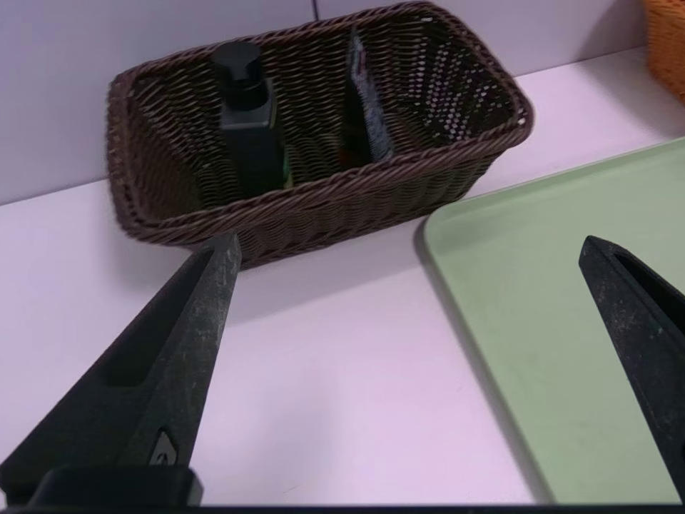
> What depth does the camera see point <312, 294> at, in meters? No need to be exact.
0.38 meters.
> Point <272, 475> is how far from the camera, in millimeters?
295 millimeters.
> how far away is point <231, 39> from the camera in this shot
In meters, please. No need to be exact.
0.40 meters.
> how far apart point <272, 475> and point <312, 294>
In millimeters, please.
137 millimeters.
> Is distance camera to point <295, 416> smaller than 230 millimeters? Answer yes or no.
No.
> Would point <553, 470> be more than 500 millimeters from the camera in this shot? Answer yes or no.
No.
